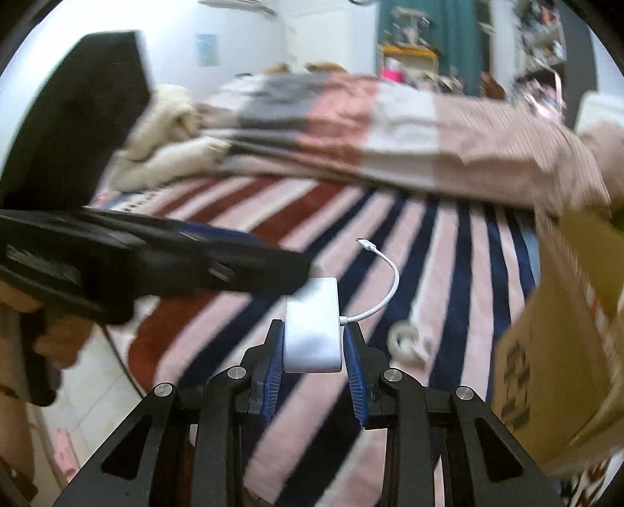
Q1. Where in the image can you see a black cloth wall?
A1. This photo doesn't show any black cloth wall.

Q2. What depth would a depth sensor at the camera report for the striped bed at x=451, y=273?
A2. About 0.301 metres

